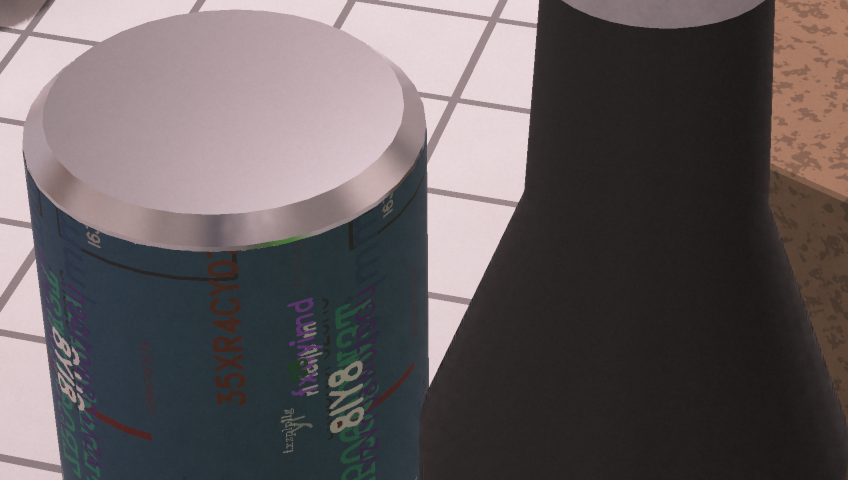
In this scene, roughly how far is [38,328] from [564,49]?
1.009ft

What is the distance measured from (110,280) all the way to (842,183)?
15.0 centimetres

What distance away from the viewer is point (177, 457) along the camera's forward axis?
1.595ft

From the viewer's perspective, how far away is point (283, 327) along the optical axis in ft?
1.536

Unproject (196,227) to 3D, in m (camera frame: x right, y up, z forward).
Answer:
(-0.039, 0.002, 0.456)

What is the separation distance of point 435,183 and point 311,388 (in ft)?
0.578

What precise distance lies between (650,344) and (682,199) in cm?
2.1

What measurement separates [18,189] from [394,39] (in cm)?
11.3

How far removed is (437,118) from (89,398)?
20.2cm

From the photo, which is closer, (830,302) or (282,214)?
(282,214)

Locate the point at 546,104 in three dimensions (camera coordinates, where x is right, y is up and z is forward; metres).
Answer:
(0.015, 0.017, 0.327)

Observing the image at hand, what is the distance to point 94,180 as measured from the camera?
1.522 feet

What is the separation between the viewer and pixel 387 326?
1.591 ft

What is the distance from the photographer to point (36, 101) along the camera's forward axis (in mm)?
488

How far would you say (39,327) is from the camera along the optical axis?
1.987 feet

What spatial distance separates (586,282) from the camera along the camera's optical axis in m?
0.334

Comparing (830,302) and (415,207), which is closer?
(415,207)

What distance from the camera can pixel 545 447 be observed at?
1.125 ft

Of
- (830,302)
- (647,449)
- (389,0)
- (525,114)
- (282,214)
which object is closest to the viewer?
(647,449)

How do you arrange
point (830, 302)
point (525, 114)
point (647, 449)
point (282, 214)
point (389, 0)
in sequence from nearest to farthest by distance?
point (647, 449), point (282, 214), point (830, 302), point (525, 114), point (389, 0)

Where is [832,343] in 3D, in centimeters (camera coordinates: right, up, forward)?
(8.4, -2.1, 53.9)

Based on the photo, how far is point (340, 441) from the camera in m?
0.491

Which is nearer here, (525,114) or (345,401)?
(345,401)
